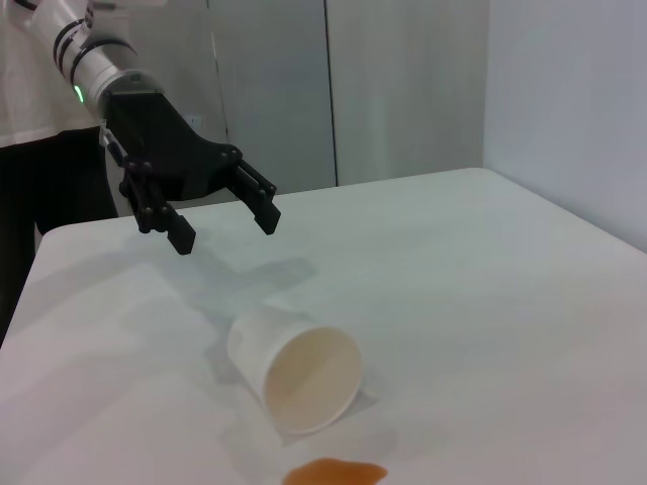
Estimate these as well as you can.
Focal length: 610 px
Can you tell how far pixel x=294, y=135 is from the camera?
around 2017 mm
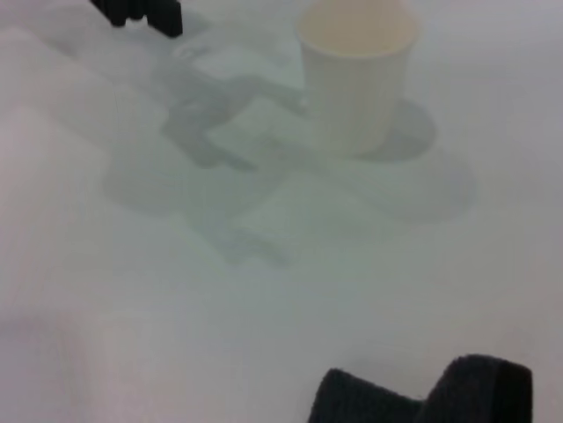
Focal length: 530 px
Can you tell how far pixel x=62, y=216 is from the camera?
around 331 mm
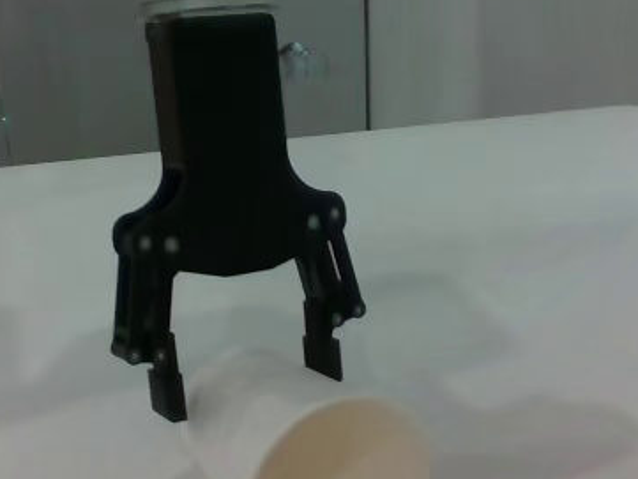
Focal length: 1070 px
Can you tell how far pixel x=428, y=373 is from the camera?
around 518 mm
